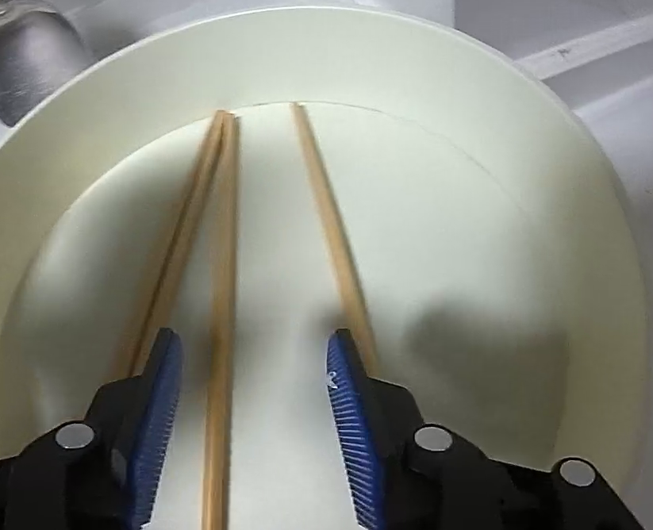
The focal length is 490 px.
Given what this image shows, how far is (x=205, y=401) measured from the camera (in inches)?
7.21

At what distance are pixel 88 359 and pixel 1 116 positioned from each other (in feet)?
0.790

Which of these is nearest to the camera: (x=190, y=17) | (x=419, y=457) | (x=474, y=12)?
(x=419, y=457)

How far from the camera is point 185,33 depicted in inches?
8.54

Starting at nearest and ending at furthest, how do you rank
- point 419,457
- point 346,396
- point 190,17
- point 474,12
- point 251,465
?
1. point 419,457
2. point 346,396
3. point 251,465
4. point 474,12
5. point 190,17

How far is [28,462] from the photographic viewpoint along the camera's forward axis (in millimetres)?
63

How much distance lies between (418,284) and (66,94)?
193mm

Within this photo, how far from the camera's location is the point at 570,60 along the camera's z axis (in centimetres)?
22.4

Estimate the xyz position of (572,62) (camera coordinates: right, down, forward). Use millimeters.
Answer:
(137, -104, 223)

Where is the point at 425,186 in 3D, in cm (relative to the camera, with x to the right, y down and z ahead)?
(4.5, -3.4, 21.5)

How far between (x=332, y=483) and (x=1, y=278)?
191mm

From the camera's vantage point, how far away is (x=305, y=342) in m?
0.189

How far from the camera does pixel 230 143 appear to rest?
24.2 centimetres

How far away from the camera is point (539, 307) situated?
180mm

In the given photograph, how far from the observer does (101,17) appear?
35.2cm

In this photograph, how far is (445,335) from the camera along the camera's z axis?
18.3 cm

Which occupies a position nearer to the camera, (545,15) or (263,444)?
(263,444)

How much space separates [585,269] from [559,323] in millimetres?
26

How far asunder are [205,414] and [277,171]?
0.386 feet

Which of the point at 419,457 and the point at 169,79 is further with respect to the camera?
the point at 169,79

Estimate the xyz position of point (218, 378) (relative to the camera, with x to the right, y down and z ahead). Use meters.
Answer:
(-0.042, 0.046, 0.187)

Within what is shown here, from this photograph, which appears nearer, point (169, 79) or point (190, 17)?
point (169, 79)

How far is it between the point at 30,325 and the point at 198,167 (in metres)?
0.120
